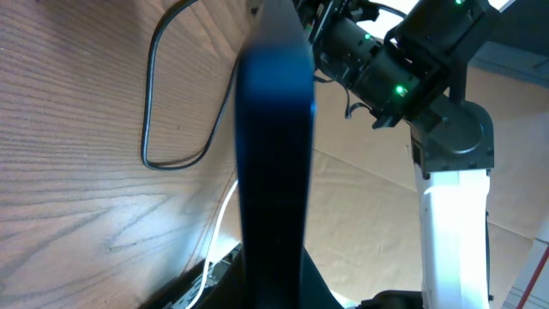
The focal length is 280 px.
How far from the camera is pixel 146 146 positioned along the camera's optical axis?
266 millimetres

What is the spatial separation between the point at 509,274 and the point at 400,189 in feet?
1.25

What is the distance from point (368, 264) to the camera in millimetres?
902

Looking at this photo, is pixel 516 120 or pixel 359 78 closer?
pixel 359 78

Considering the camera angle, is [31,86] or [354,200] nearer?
[31,86]

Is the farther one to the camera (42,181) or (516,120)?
(516,120)

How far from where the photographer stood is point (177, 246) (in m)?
0.45

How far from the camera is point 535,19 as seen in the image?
651 millimetres

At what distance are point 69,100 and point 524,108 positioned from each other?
106.2cm

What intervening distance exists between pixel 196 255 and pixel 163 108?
1.272ft

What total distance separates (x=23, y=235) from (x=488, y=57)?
1.11 m

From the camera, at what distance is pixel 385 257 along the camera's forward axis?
890 millimetres

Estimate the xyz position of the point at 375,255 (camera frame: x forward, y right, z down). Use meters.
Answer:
(0.898, 0.319, 0.325)

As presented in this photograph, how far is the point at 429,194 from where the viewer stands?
0.27 metres

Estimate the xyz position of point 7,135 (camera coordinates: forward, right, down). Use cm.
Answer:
(15.3, -14.9, -1.1)

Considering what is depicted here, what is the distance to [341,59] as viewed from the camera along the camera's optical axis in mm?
272

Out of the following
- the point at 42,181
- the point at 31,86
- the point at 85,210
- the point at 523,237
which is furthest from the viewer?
the point at 523,237

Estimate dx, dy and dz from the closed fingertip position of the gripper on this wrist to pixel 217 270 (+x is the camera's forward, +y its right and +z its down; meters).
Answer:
(0.568, -0.140, 0.243)

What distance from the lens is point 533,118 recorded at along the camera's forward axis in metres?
0.80

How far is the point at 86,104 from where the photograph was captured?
7.49 inches

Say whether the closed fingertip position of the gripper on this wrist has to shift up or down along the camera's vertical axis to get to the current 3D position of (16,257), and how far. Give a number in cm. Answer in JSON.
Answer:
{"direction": "down", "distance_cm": 3.7}

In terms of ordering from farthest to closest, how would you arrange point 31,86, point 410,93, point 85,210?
point 410,93 > point 85,210 > point 31,86

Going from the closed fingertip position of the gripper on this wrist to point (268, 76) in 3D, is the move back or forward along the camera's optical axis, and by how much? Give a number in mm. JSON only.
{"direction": "back", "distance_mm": 49}

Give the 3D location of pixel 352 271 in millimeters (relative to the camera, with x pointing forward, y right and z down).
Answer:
(913, 251, 384)

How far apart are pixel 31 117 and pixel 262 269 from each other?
0.18 metres

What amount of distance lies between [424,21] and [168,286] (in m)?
0.54

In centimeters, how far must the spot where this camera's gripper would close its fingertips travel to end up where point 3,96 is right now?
16.3
